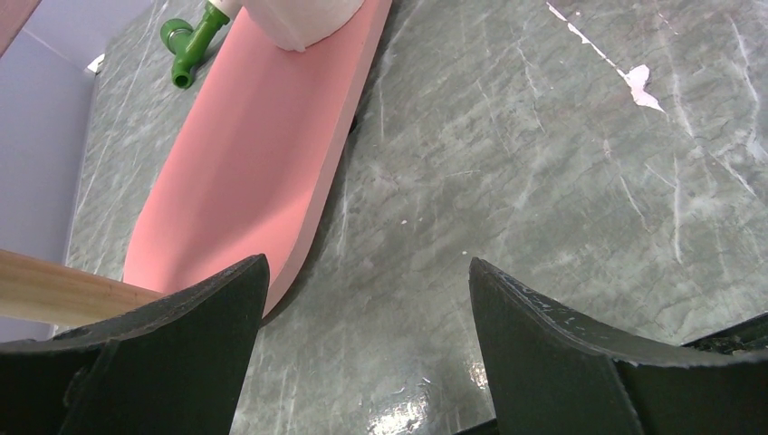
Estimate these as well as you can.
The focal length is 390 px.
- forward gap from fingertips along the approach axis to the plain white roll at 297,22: 0.222m
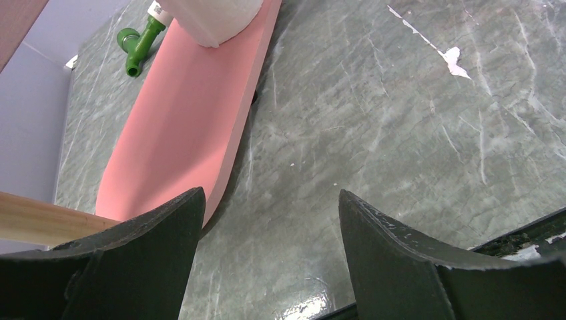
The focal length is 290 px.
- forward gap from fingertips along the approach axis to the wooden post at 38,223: 0.010m
